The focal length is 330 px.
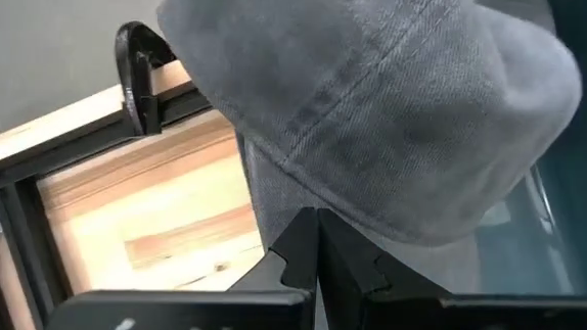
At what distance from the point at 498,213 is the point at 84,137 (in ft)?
0.99

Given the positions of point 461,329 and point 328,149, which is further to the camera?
point 328,149

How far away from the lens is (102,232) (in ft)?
0.82

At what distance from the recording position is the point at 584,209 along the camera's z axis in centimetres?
21.3

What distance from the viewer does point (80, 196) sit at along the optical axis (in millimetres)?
251

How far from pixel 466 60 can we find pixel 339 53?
0.04 meters

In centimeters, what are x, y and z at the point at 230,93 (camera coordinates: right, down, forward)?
(-2.0, -2.3, 10.6)

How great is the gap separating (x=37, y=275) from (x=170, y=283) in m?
0.09

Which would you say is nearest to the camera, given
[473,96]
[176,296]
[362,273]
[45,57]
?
[176,296]

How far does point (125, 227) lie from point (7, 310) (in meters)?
0.11

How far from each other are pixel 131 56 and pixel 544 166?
28.8 centimetres

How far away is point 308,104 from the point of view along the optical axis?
10.0 cm

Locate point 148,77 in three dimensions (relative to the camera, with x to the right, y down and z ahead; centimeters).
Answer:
(-10.1, -6.1, 23.0)

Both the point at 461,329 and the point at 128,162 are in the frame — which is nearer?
the point at 461,329

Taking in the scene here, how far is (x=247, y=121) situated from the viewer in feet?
0.35

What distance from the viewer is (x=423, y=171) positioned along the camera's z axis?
4.20 inches

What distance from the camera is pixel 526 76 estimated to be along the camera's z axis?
0.10m

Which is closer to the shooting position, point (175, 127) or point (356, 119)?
point (356, 119)

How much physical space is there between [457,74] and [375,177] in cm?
3.8

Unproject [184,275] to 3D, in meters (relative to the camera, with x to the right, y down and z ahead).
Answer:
(-0.081, 0.082, 0.243)

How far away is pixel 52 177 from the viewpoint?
0.822 feet

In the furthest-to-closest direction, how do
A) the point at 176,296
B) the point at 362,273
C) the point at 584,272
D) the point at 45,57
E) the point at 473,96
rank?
1. the point at 45,57
2. the point at 584,272
3. the point at 473,96
4. the point at 362,273
5. the point at 176,296

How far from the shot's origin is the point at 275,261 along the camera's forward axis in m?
0.07
